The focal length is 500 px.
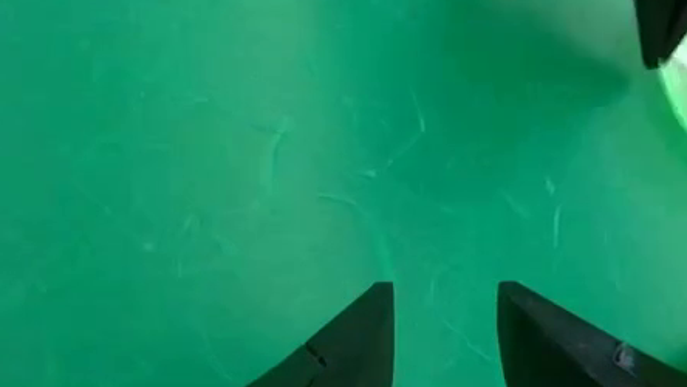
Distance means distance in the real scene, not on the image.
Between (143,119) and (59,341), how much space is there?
0.088 m

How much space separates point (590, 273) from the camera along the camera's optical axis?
231 mm

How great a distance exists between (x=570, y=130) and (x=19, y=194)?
24.8cm

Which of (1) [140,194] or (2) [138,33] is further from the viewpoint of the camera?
(2) [138,33]

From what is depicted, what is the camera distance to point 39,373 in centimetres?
17.3

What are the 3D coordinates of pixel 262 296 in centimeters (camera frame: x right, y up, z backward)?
(-3.1, -4.0, -19.6)

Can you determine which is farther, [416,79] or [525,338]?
[416,79]

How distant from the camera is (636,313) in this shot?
22.9cm

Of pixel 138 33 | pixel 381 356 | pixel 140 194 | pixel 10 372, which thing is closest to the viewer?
pixel 381 356

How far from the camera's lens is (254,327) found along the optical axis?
0.629 feet

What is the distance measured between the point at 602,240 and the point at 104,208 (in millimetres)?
223

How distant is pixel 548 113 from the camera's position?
0.260m

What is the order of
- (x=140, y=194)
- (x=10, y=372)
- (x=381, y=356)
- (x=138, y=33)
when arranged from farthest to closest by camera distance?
(x=138, y=33), (x=140, y=194), (x=10, y=372), (x=381, y=356)

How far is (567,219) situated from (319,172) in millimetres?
124

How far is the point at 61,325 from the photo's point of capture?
0.179 metres

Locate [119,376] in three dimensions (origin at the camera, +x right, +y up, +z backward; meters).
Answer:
(-0.076, -0.063, -0.177)

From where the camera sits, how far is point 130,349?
18.1 centimetres

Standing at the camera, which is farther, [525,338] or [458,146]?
[458,146]

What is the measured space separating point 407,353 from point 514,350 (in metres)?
0.116

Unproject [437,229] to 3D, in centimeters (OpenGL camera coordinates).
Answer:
(4.2, -1.6, -22.2)

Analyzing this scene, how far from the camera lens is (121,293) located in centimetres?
18.7

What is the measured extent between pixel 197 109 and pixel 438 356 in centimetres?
14.3

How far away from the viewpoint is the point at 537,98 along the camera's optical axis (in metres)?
0.261
